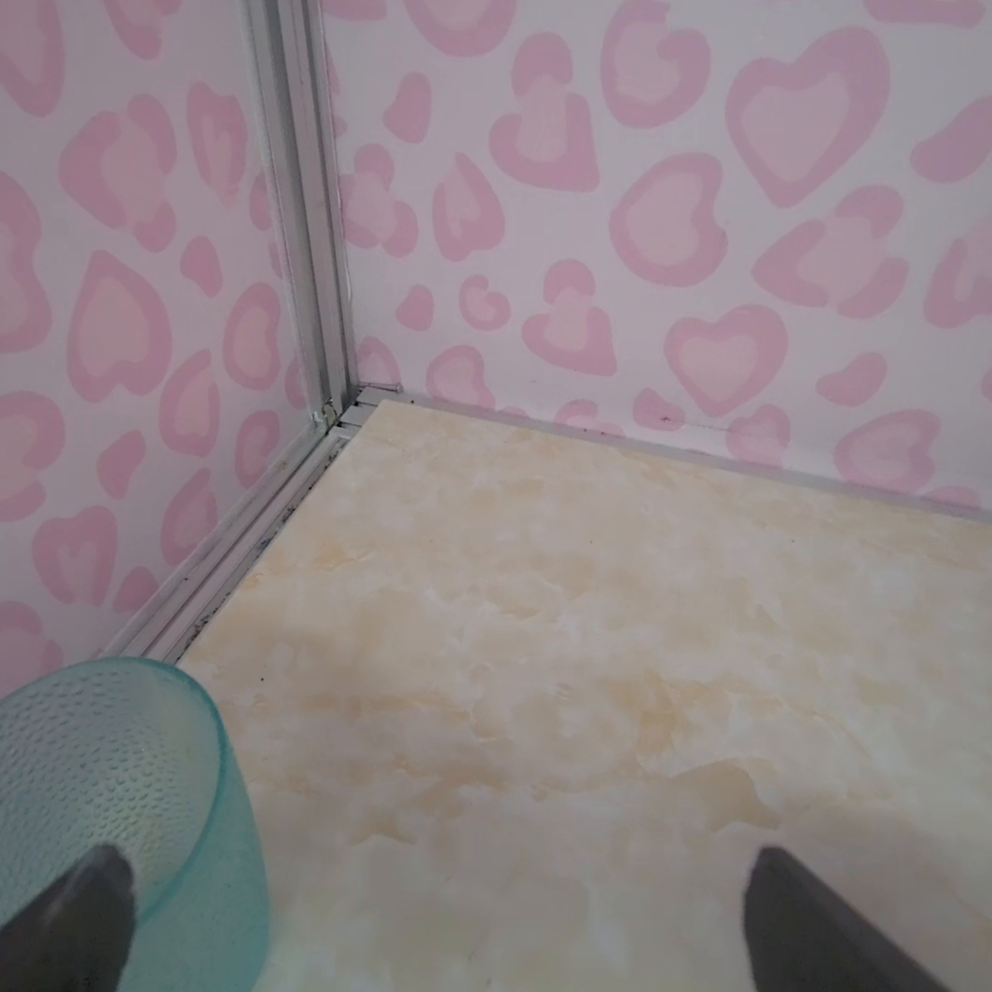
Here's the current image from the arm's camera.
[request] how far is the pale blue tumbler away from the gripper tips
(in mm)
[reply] 156 millimeters.
